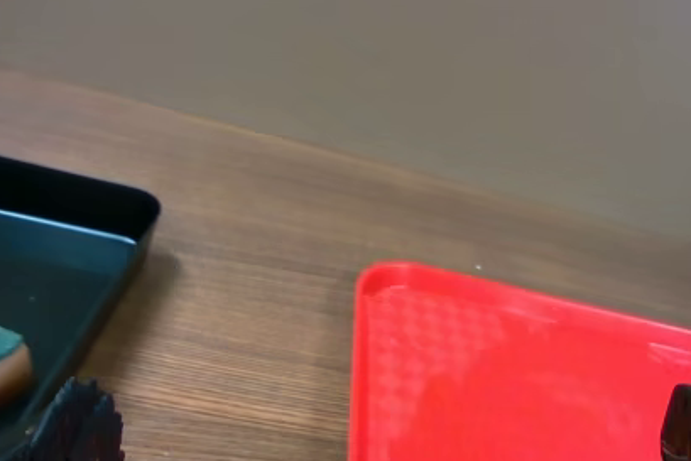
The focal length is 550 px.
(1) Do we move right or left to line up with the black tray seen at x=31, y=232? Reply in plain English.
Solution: Left, that's it.
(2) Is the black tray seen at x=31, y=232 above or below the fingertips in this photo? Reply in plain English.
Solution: The black tray seen at x=31, y=232 appears above the fingertips in the photo.
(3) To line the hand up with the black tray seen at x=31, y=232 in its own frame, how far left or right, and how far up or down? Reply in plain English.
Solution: Move the gripper 0.233 m to the left and 0.088 m down.
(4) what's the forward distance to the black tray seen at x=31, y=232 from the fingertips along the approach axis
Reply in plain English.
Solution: About 0.243 m.
